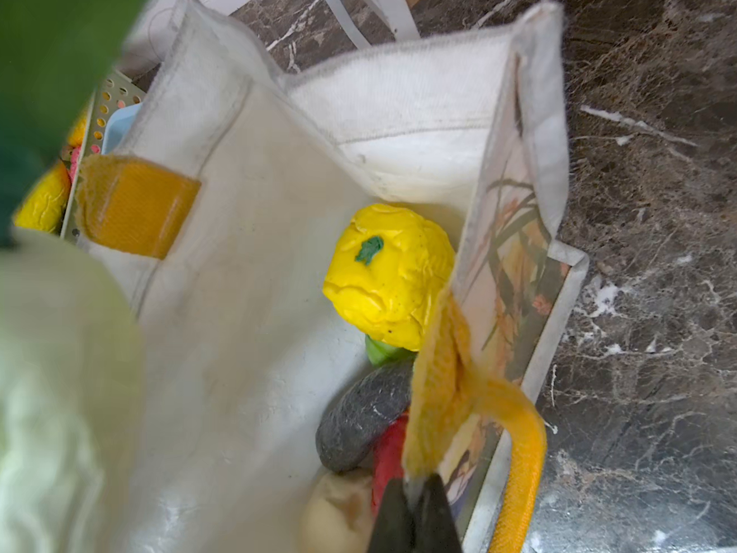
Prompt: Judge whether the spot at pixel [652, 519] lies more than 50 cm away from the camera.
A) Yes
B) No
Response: B

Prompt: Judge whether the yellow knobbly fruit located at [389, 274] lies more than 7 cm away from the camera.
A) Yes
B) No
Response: A

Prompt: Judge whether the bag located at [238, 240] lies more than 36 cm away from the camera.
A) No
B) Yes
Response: A

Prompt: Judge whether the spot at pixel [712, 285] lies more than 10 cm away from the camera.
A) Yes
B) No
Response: A

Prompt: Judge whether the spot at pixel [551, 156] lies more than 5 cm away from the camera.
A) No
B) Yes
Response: B

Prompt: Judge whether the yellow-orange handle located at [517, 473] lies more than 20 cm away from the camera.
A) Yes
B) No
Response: B

